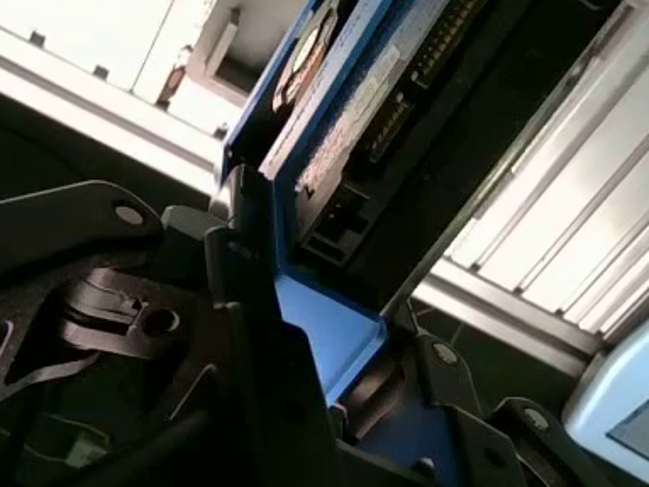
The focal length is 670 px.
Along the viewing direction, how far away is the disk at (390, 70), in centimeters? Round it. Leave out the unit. 13
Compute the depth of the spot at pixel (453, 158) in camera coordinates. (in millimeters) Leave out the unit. 127
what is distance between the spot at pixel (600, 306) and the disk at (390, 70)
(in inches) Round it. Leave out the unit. 17
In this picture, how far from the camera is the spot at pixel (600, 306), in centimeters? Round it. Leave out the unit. 51
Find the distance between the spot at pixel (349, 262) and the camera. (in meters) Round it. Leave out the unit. 0.14
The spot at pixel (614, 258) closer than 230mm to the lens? No
